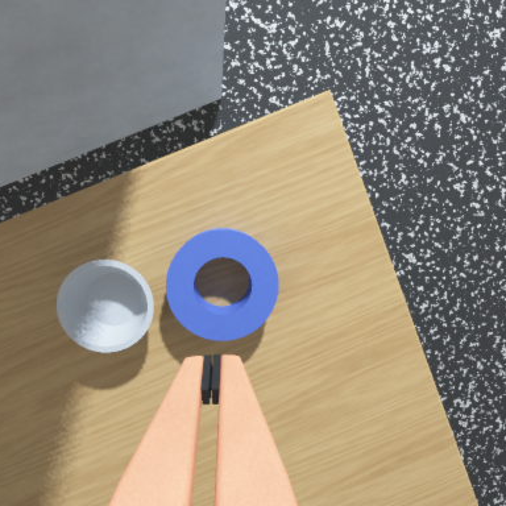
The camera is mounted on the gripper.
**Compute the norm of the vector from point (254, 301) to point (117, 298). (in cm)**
8

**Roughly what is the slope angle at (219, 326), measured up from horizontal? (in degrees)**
0

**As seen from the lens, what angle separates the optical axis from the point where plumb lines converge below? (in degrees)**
8

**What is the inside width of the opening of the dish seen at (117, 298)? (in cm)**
4

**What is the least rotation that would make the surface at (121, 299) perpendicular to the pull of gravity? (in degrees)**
0

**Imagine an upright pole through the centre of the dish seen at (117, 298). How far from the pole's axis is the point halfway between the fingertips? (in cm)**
6

